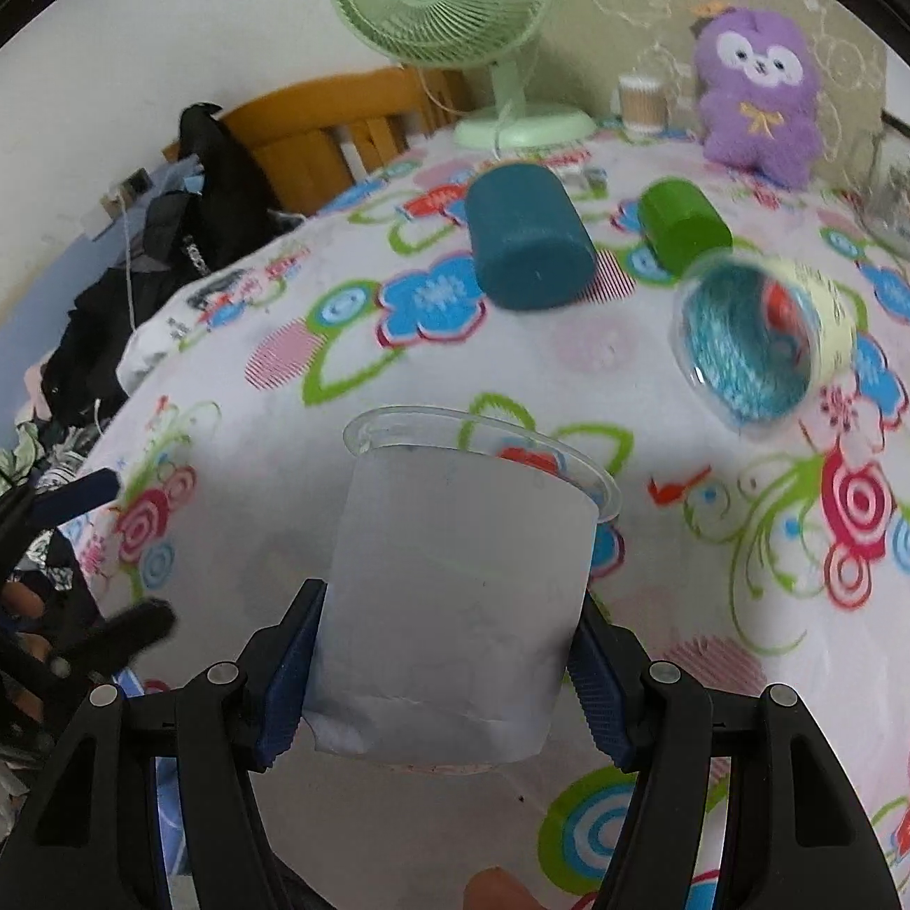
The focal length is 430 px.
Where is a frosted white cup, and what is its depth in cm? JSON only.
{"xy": [459, 573], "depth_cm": 8.6}
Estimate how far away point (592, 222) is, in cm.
25.5
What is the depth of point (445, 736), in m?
0.078
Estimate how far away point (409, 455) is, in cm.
9.6
